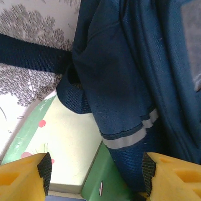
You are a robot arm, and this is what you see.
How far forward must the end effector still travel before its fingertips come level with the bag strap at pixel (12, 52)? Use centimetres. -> Depth-wise, along the approach, the bag strap at pixel (12, 52) lies in front of the fingers by 7.6 centimetres.
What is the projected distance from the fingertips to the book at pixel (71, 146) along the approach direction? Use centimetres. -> The along-axis distance from the fingertips to the book at pixel (71, 146) works out to 6.8 centimetres.
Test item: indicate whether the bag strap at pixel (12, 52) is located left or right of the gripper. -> The bag strap at pixel (12, 52) lies to the gripper's left.
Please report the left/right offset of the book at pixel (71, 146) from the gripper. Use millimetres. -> Laterally, the book at pixel (71, 146) lies away from the gripper tips by 26 millimetres left.
